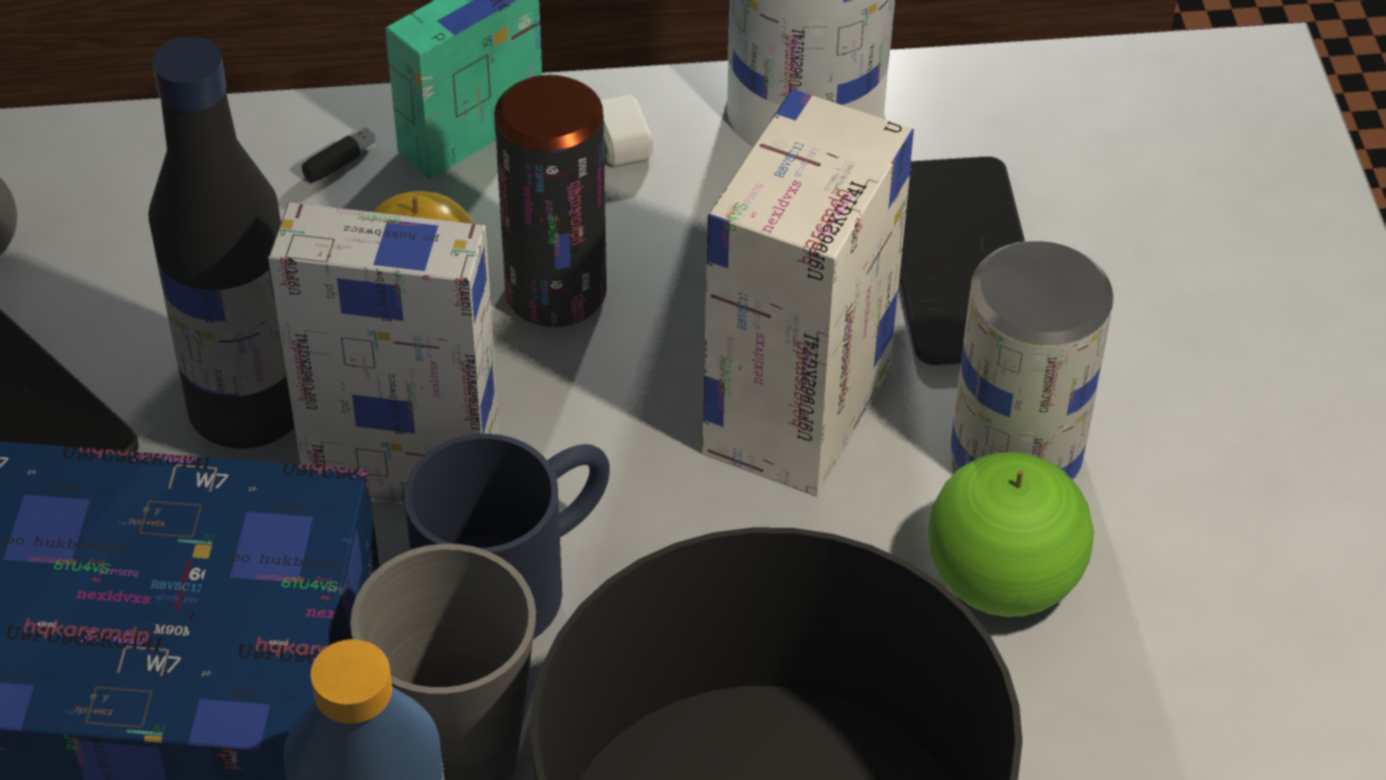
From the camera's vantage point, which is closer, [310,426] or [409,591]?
[409,591]

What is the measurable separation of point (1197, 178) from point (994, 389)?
0.271 m

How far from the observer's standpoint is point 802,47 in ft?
4.618

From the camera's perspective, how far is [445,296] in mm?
1194

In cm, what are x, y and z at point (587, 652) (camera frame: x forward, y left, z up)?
(115.3, 4.5, -11.3)

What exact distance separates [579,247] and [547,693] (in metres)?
0.302

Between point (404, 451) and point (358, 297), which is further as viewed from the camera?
point (404, 451)

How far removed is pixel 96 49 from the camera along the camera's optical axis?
179.0cm

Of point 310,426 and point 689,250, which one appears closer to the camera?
point 310,426

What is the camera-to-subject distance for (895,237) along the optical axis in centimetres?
128.4

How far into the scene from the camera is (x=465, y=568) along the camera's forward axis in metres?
1.167

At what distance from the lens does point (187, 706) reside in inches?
44.11

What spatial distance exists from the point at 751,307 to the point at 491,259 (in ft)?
0.746

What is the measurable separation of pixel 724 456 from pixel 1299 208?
360 millimetres

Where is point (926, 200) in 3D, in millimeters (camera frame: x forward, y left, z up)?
(1441, -125, 102)

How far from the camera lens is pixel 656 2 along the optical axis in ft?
5.948

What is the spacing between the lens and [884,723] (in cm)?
122.7
